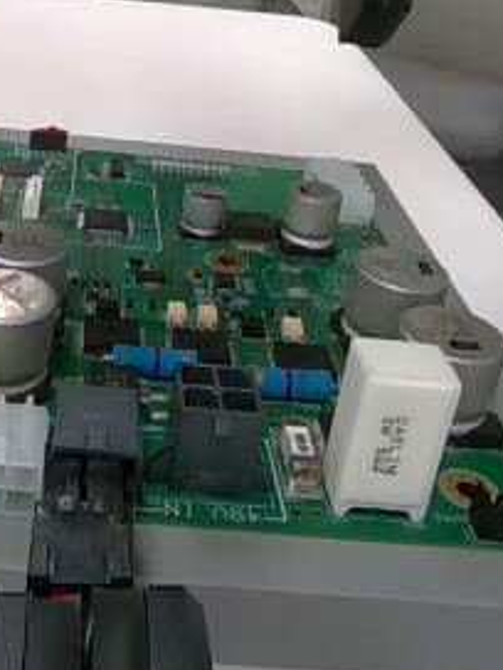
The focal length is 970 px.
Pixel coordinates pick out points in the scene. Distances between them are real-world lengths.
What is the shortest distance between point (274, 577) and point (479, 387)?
0.050 metres

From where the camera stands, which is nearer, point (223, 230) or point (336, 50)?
point (223, 230)

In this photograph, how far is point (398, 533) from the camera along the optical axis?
150 mm

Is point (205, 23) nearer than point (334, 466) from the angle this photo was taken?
No

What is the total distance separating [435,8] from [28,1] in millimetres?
1173

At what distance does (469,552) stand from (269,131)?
613 mm

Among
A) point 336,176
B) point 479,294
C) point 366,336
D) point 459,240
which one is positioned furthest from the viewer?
point 459,240

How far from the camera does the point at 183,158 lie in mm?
259

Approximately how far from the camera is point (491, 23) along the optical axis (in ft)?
6.187

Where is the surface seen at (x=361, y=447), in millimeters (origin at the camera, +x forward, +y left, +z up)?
(145, -15, -15)

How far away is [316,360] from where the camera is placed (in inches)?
7.15

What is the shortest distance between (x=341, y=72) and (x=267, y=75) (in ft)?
0.274

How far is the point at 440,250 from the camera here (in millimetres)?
608

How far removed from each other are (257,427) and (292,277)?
72 mm

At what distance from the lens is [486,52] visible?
1917 mm

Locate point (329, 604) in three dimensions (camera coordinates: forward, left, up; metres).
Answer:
(0.138, -0.010, -0.035)

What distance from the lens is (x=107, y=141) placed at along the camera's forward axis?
0.856ft

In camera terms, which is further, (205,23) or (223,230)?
(205,23)

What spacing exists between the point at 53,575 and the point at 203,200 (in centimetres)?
11.8

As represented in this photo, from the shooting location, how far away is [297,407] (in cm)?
17.1

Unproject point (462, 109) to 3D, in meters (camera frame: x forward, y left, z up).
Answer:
(1.822, -0.389, 0.422)

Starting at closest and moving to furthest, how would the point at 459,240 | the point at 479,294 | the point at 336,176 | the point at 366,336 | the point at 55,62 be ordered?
the point at 366,336 → the point at 336,176 → the point at 479,294 → the point at 459,240 → the point at 55,62

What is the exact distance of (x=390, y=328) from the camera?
184 millimetres
